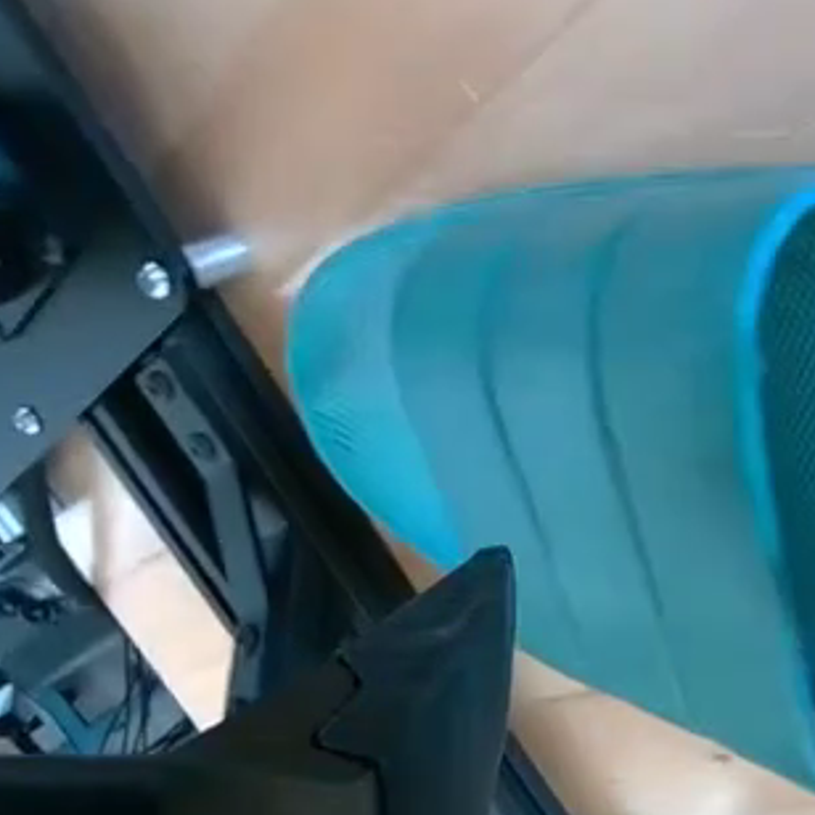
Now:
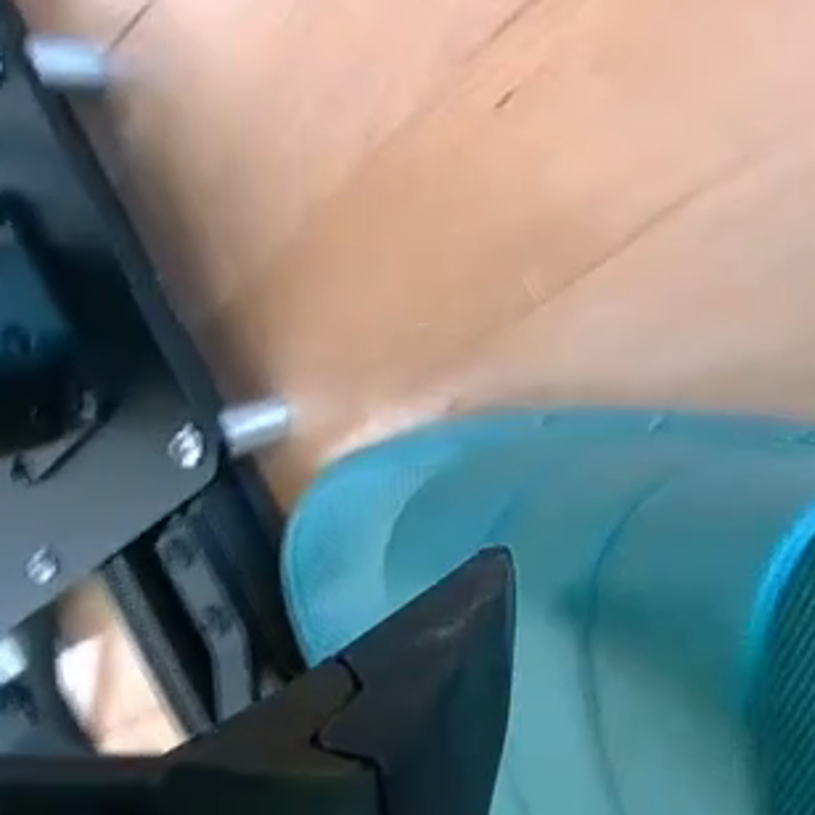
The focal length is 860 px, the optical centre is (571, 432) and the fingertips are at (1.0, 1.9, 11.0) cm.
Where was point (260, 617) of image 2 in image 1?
[244, 442]
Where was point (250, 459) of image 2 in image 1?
[216, 292]
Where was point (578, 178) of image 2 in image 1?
out of view
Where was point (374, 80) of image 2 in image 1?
out of view
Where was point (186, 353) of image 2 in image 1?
[142, 192]
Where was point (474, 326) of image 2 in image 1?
[419, 138]
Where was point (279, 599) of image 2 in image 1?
[276, 407]
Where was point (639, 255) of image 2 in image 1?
[569, 45]
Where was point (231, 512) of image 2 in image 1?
[203, 344]
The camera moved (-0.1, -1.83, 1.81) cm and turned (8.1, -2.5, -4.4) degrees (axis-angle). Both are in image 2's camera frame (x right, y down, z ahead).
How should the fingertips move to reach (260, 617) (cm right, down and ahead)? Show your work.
In image 1: (244, 442)
Lens distortion: small
Corrected for the turn = (244, 442) rotated by (-8.1, 2.5, 4.4) degrees = (279, 540)
Disparity in y = 540 - 617 = -77 px
Pixels from centre = 540 - 432 = 108 px
Depth = (focal length · move down - pixels from centre · move ahead) / disparity = (860 · (-1.83) - 108 · 1.81) / (-77) = (-1573.8 - 195.48) / (-77) = -1769.28 / (-77) = 23.0 cm
Right of the camera = (x - centre x) · depth / focal length = (260 - 571) · 23.0 / 860 = -8.3 cm
Down from the camera = (y - centre y) · depth / focal length = (617 - 432) · 23.0 / 860 = 4.9 cm
From the fingertips = (right, down, depth) - fingertips = (-8.3, 4.9, 23.0) - (1.0, 1.9, 11.0) = (-9.3, 3.0, 12.0) cm
Between the fingers? no
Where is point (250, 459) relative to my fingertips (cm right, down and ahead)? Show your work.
In image 1: (216, 292)
Lens distortion: small
Corrected for the turn = (216, 292) rotated by (-8.1, 2.5, 4.4) degrees = (271, 392)
Disparity in y = 392 - 459 = -67 px
Pixels from centre = 392 - 432 = -40 px
Depth = (focal length · move down - pixels from centre · move ahead) / disparity = (860 · (-1.83) - (-40) · 1.81) / (-67) = (-1573.8 - (-72.4)) / (-67) = -1501.4 / (-67) = 22.4 cm
Right of the camera = (x - centre x) · depth / focal length = (250 - 571) · 22.4 / 860 = -8.4 cm
Down from the camera = (y - centre y) · depth / focal length = (459 - 432) · 22.4 / 860 = 0.7 cm
From the fingertips = (right, down, depth) - fingertips = (-8.4, 0.7, 22.4) - (1.0, 1.9, 11.0) = (-9.4, -1.2, 11.4) cm
Between the fingers? no
